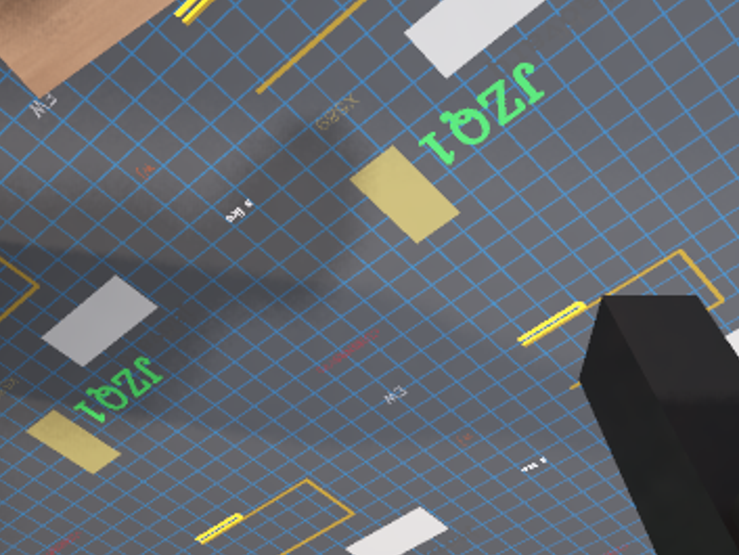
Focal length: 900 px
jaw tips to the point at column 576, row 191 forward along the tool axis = 0.135 meters
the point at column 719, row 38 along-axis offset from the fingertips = 0.133 meters
